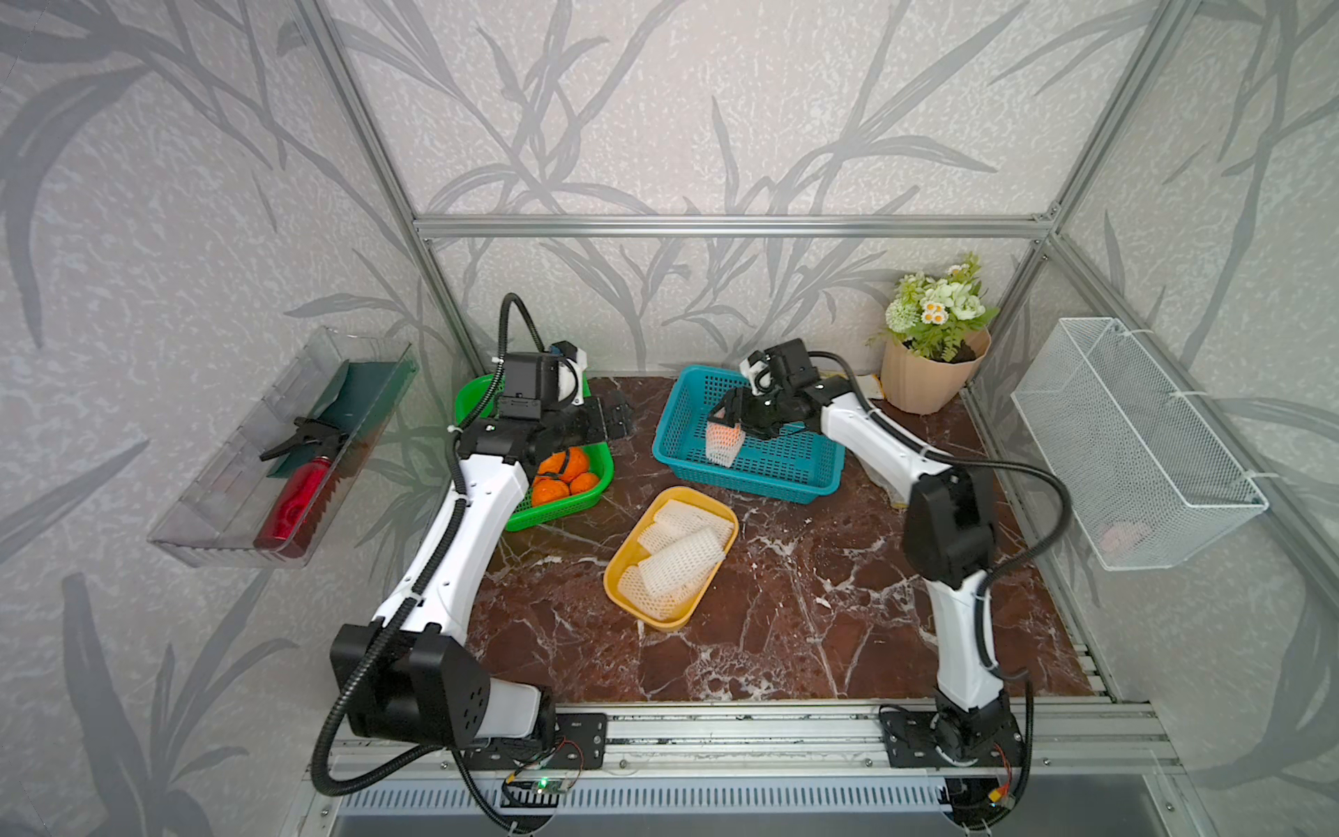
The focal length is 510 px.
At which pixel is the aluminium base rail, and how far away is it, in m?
(821, 768), 0.737 m
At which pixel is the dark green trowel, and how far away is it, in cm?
(372, 393), 69.9 cm
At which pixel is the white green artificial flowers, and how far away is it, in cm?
(940, 316), 88.4 cm
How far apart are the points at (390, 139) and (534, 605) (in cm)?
81.6
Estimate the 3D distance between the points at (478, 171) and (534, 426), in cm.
59.6
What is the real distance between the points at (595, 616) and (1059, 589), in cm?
84.5
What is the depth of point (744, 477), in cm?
92.1
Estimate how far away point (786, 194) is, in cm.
93.6
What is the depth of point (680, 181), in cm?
91.7
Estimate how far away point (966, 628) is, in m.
0.605
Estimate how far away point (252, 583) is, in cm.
65.2
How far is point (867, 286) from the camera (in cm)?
109.5
